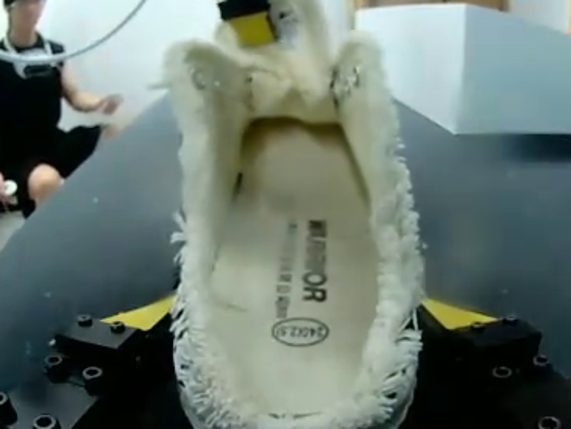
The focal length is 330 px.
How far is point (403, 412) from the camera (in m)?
0.07
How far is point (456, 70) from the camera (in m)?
0.31
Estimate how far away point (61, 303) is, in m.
0.13
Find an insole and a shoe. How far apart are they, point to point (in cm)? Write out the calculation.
Insole: at (294, 273), depth ≈ 11.7 cm
Shoe: at (297, 339), depth ≈ 9.7 cm
Difference in the image plane ≈ 1.7 cm
Depth difference = 11.7 − 9.7 = 2.0 cm
Distance = √(difference in the image plane² + depth difference²) = √(1.7² + 2.0²) = 2.6 cm
